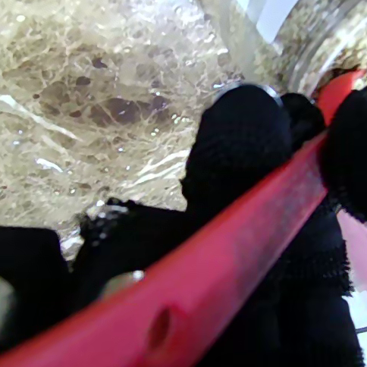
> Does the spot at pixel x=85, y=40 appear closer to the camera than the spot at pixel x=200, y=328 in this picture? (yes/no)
No
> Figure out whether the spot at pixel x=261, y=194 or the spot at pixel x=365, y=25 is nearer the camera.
spot at pixel x=261, y=194
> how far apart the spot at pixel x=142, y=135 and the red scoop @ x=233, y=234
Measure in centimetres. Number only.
16.8
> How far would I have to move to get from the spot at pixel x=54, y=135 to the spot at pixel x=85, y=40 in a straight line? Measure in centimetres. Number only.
5.5
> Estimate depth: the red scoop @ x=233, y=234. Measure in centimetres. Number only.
6.9
